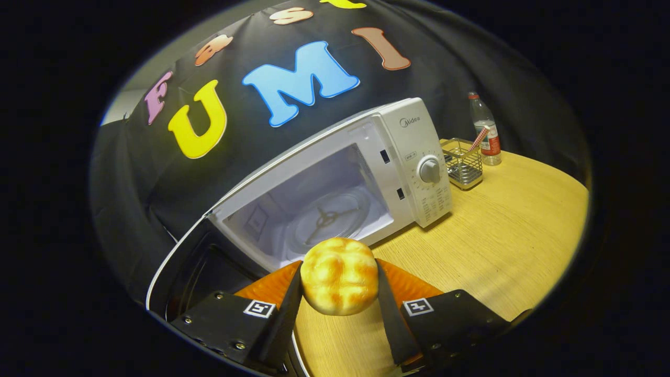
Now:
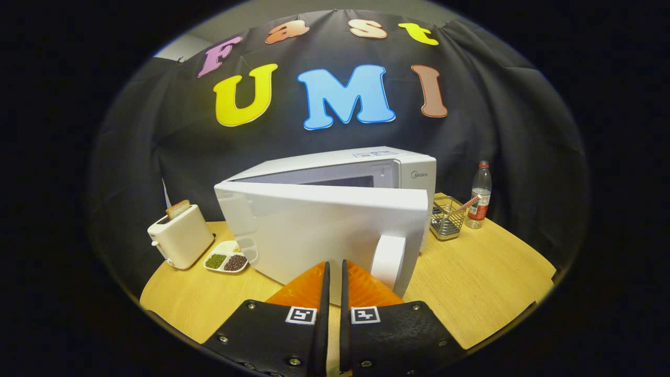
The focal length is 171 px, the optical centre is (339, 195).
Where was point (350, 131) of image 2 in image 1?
[320, 111]
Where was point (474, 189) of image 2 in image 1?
[476, 123]
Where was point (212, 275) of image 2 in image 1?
hidden
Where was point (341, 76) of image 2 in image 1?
[285, 63]
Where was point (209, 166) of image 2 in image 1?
[202, 200]
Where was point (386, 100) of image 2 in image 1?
[342, 68]
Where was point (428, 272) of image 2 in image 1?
[471, 233]
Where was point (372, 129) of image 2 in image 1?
[342, 100]
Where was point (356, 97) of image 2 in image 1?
[310, 76]
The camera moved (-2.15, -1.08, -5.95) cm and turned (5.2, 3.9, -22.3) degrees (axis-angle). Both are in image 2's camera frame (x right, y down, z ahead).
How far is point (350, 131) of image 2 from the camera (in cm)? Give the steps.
In image 1: (320, 111)
Lens distortion: too large to triangulate
Depth ≈ 58.3 cm
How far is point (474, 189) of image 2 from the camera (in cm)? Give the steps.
In image 1: (476, 123)
Lens distortion: too large to triangulate
Depth ≈ 36.3 cm
